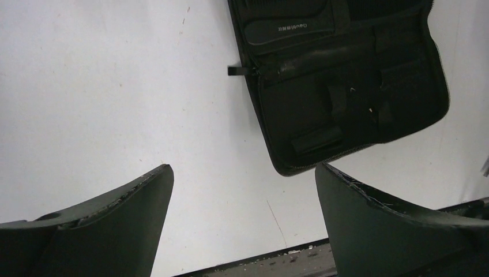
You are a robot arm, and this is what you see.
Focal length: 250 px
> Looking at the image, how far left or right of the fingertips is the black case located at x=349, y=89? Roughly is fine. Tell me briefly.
11 cm right or so.
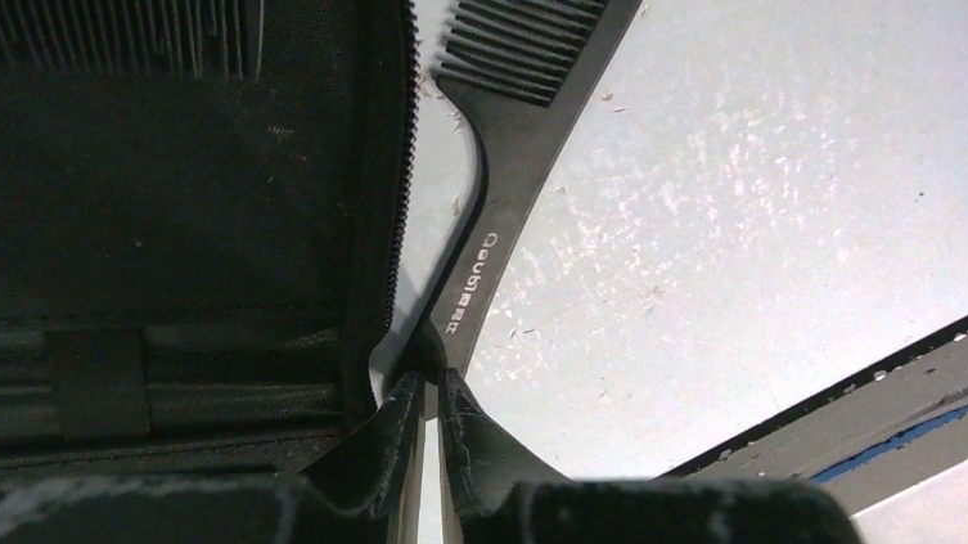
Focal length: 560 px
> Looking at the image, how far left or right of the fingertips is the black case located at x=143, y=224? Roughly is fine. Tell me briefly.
5 cm left or so.
